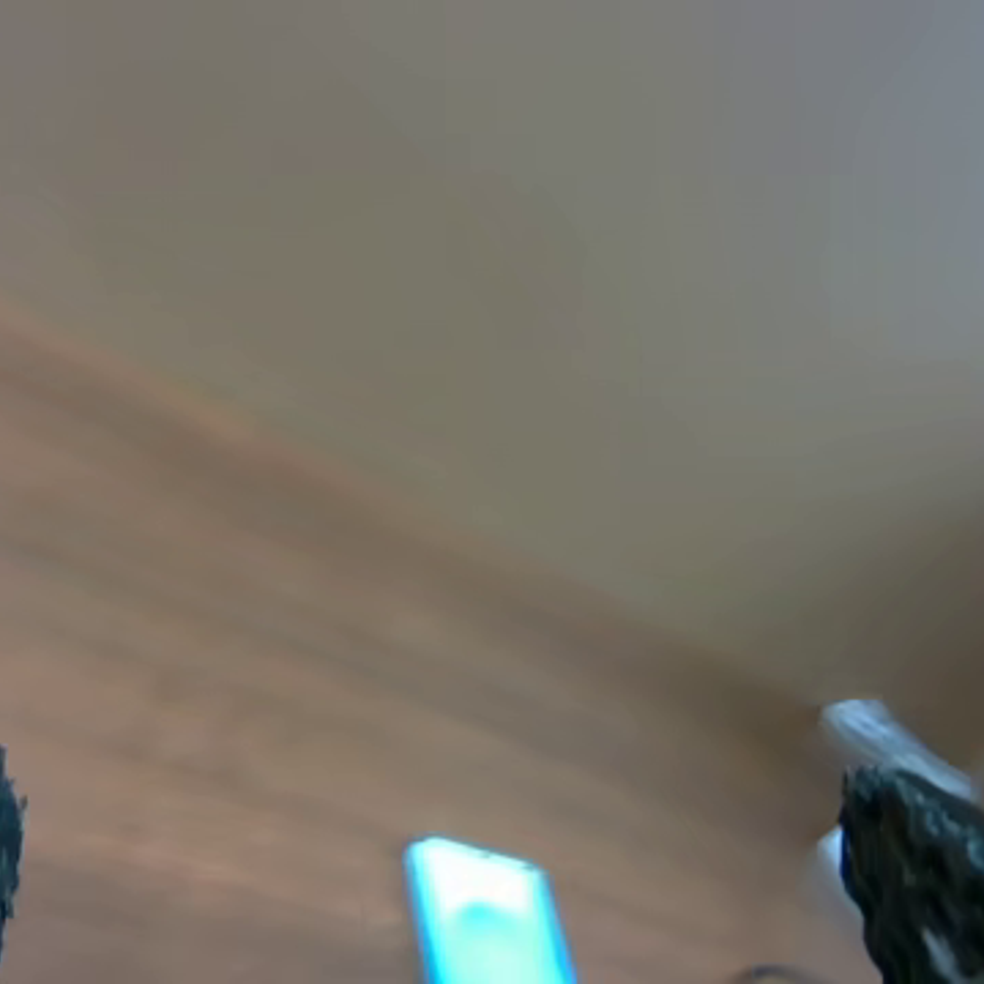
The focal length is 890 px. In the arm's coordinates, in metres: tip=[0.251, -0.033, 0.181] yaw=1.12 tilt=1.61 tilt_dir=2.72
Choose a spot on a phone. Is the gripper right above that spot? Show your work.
Phone: pixel (485, 906)
Where the gripper would land: below the image
Offset right in the image: about 0.153 m
Offset up in the image: about 0.202 m
Image right, in the arm's axes = (cos(yaw), sin(yaw)) = (cos(1.12), sin(1.12)) = (0.436, 0.900)
Image up, in the arm's axes = (-sin(yaw), cos(yaw)) = (-0.900, 0.436)
Move = offset right * image right + offset up * image up = 0.153 * (0.436, 0.900) + 0.202 * (-0.900, 0.436) = (-0.115, 0.226) m
Goal = tip + move = (0.251, -0.033) + (-0.115, 0.226) = (0.136, 0.193) m
Distance to move = sqrt((-0.115)^2 + 0.226^2) = 0.254 m
Lined up (within 0.02 m)? 0.254 >= 0.02, so no
